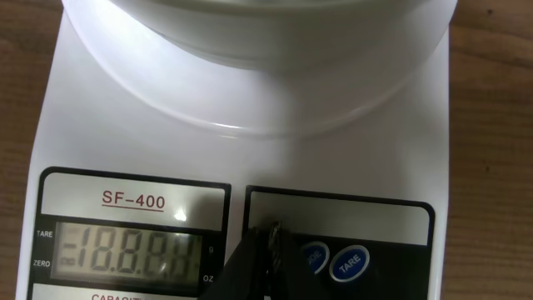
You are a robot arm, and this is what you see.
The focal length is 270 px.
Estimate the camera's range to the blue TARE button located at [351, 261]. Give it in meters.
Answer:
The camera is 0.096m from the blue TARE button located at [351, 261].
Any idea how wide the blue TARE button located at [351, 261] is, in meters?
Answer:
roughly 0.011m
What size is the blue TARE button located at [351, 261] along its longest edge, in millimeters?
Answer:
16mm end to end.
